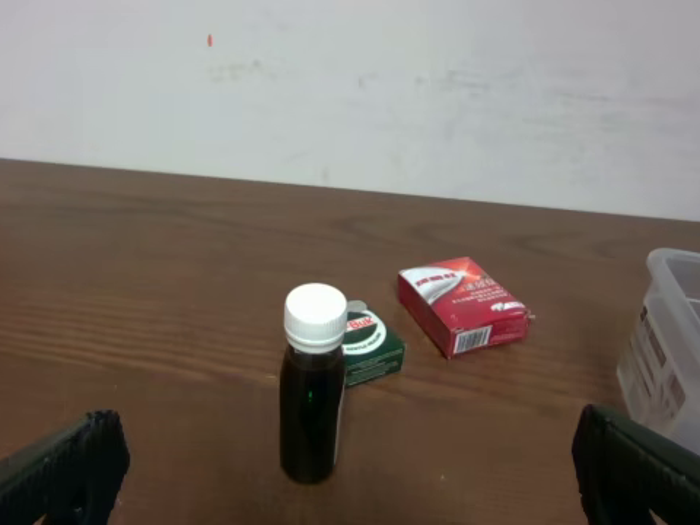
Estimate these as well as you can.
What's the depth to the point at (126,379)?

~31.4 cm

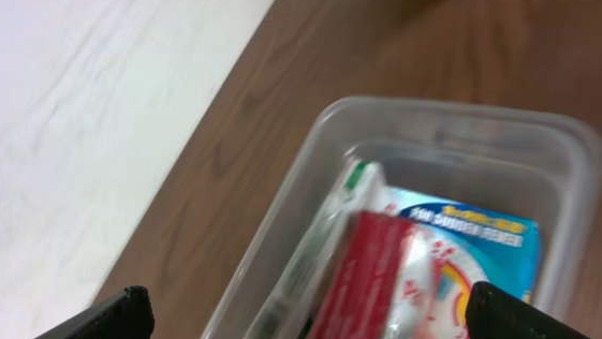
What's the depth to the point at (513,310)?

~7.4 cm

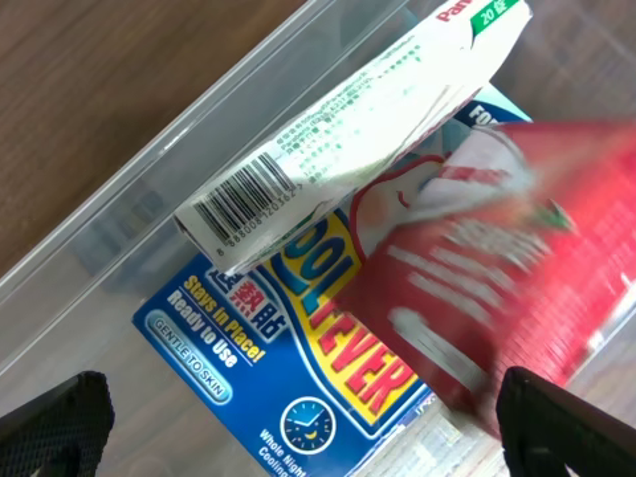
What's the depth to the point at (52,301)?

~19.7 cm

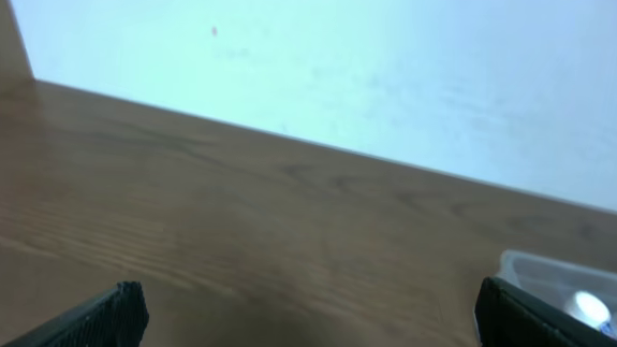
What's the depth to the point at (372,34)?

~53.2 cm

